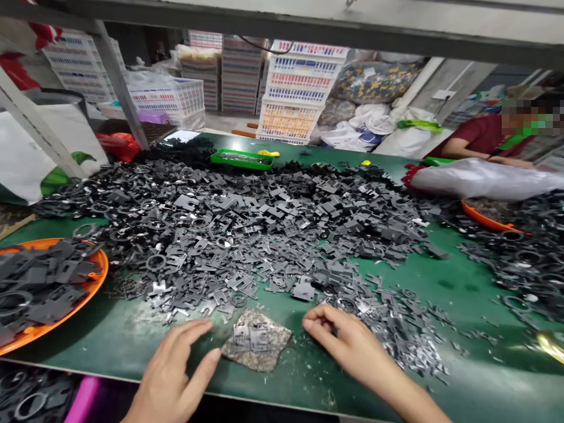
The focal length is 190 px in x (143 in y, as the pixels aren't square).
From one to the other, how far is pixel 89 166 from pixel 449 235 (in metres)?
1.124

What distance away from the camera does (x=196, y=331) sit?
0.748 ft

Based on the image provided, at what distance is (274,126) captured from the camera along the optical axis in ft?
6.356

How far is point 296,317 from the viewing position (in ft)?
1.141

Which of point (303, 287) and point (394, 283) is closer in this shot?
point (303, 287)

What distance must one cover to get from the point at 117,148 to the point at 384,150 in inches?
94.81

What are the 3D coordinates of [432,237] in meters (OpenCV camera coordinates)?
(0.419, 0.098, 0.631)

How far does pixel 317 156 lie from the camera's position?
1003 millimetres

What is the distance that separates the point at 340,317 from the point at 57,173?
739mm

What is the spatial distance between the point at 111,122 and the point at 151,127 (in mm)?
328

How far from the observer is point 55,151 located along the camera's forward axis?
0.336 meters

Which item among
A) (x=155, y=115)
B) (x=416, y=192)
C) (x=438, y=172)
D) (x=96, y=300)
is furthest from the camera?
(x=155, y=115)

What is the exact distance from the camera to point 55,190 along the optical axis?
387 millimetres

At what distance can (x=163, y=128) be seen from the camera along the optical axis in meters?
0.933

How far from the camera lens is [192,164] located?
64.2cm

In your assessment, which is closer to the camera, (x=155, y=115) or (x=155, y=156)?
(x=155, y=156)

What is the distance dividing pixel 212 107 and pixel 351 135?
11.143ft

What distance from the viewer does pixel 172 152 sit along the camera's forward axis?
25.33 inches

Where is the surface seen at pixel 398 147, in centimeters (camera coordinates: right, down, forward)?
(112.5, -85.3, 209.0)

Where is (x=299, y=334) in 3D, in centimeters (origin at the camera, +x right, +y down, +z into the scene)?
(2.4, 26.8, 32.6)

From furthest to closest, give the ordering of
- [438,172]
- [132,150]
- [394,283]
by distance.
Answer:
[438,172] > [132,150] > [394,283]

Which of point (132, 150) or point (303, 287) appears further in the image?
point (132, 150)

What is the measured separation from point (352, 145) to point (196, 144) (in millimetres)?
1971
